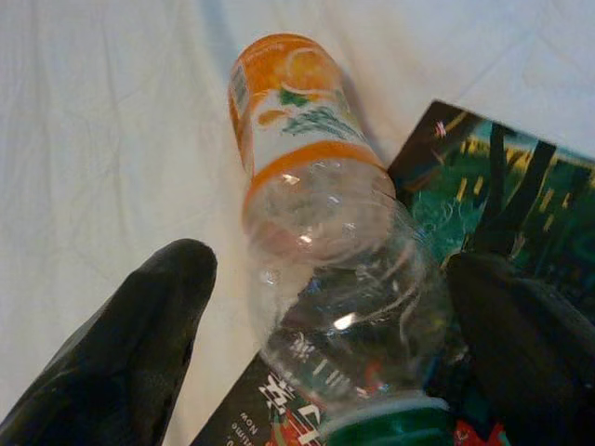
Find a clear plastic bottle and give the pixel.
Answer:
(330, 268)

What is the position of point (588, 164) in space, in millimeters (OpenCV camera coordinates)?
(97, -21, 124)

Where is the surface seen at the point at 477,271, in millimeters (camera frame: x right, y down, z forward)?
(40, 10, 85)

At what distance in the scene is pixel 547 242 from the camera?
12.4cm

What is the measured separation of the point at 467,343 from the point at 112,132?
290 millimetres

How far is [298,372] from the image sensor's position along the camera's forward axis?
10.9cm

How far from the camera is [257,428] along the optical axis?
165 millimetres

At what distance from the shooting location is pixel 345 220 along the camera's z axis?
111mm

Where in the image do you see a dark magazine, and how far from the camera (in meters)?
(493, 204), 0.135 meters

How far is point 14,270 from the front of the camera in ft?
1.070

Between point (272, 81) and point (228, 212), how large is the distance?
0.081 m

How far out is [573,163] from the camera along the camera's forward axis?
126 mm

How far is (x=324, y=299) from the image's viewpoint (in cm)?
10.6

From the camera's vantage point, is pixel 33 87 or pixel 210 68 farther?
pixel 33 87

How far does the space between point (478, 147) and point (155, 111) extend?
0.709 feet

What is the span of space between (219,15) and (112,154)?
0.425ft

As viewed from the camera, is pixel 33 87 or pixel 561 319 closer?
pixel 561 319

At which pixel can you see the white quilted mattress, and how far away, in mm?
[93,121], 306 mm

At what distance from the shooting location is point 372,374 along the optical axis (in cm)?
9.7

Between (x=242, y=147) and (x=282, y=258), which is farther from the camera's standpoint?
(x=242, y=147)
